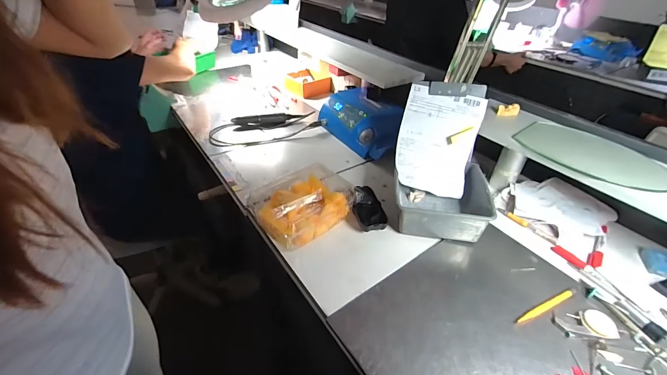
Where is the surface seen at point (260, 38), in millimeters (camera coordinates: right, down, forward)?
(-321, -661, 1392)

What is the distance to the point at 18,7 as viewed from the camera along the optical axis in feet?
1.070

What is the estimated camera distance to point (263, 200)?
544 mm

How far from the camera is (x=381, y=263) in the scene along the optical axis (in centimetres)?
51.2

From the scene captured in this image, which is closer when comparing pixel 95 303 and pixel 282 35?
pixel 95 303

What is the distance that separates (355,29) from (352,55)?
5.749 feet

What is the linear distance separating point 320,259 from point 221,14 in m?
0.813

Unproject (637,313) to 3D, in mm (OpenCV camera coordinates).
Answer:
(435, 180, 449)

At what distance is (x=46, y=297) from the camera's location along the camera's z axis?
21.8cm

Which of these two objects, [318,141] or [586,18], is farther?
[586,18]

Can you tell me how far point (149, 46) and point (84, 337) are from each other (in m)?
1.122

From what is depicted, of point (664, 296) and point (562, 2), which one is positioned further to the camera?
point (562, 2)

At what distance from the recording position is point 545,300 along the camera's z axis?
0.451 metres

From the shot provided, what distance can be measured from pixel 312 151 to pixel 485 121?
394mm

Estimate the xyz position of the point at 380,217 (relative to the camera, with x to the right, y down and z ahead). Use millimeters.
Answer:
(84, 52, 554)

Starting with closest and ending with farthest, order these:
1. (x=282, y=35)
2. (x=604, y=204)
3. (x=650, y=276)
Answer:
(x=650, y=276) < (x=604, y=204) < (x=282, y=35)

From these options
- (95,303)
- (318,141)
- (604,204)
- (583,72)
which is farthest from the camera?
(583,72)

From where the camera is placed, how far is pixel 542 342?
40.7 cm

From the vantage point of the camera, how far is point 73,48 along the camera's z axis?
0.379 m

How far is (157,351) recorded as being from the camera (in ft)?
2.153

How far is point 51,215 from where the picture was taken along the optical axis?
8.83 inches

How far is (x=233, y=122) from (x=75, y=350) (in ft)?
1.983

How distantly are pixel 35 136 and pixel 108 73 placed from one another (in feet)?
1.928
